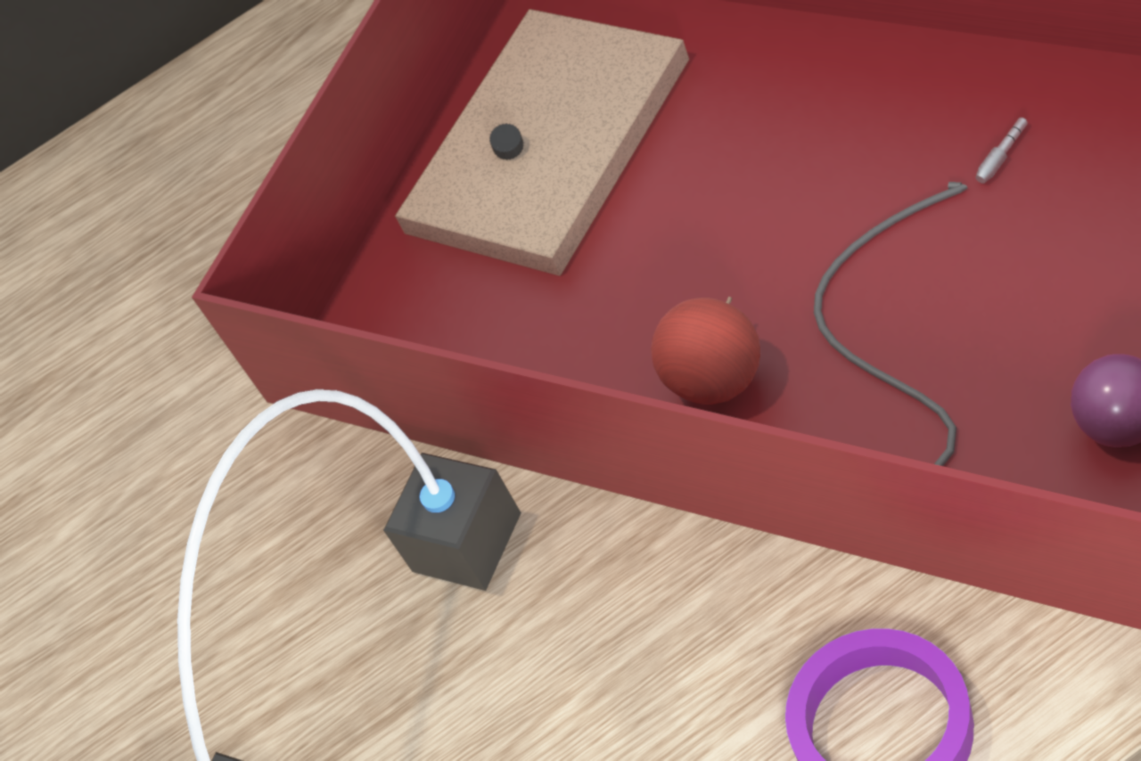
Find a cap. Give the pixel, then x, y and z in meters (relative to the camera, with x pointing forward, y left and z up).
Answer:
(506, 141), at (1.310, 0.043, 0.162)

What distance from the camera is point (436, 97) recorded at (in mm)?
1388

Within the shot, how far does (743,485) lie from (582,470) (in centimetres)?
11.8

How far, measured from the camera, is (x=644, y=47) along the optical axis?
4.410 feet

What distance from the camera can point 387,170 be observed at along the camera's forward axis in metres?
1.351

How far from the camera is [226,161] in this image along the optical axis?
56.23 inches

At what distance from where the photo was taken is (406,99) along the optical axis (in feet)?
4.440

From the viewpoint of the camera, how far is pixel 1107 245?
1175 mm

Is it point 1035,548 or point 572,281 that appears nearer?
point 1035,548

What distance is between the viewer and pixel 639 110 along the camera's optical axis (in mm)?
1313

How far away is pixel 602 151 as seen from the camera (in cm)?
130.0

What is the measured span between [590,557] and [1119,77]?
0.464 m

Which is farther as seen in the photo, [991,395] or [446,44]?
[446,44]

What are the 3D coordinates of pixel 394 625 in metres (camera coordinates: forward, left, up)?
(1.163, 0.106, -0.148)

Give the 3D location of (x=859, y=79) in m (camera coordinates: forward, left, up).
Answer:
(1.303, -0.195, 0.203)

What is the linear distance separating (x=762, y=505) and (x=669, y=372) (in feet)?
0.343

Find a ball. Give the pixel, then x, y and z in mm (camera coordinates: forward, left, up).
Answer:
[1109, 400], at (1060, -296, -11)

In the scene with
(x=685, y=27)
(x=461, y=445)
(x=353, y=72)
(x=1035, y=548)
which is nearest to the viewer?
(x=1035, y=548)

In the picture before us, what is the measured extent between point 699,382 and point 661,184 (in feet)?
0.667
